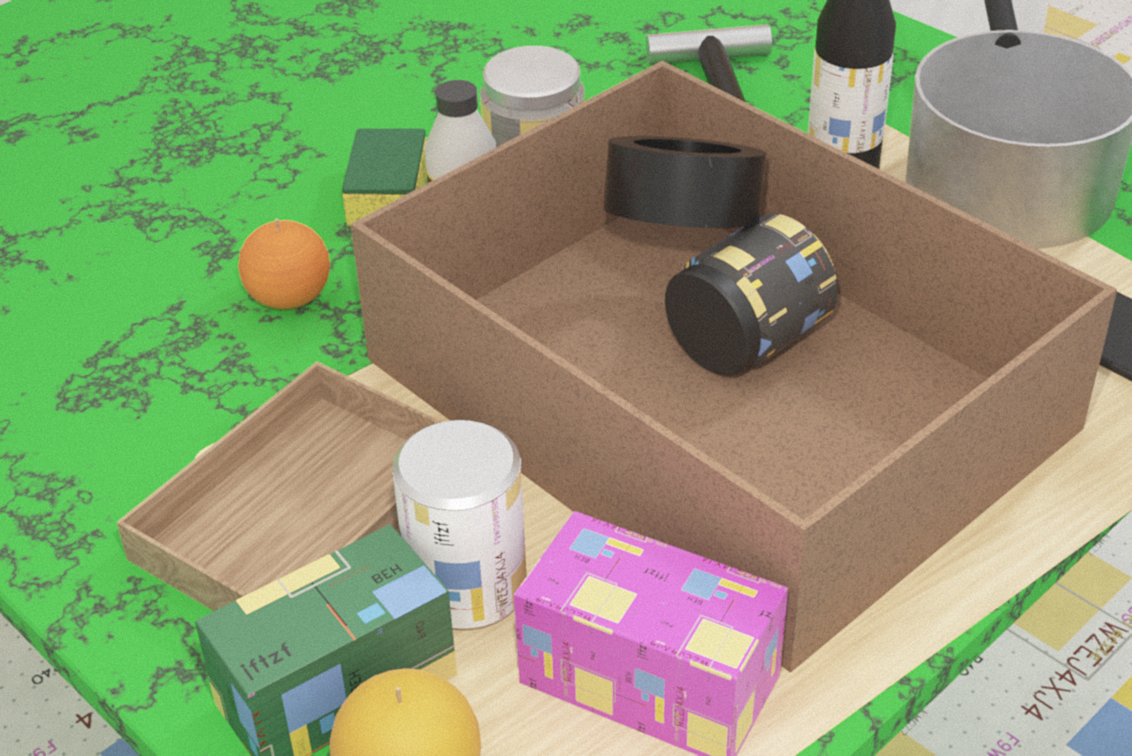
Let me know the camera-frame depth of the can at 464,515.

37.5 inches

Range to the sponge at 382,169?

52.4 inches

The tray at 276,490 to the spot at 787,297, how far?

14.4 inches

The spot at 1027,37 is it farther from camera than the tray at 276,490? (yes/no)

yes

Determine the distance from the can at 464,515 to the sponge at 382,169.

18.1 inches

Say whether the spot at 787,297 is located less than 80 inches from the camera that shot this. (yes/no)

yes

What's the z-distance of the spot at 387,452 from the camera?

44.7 inches

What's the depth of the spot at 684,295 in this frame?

45.8 inches

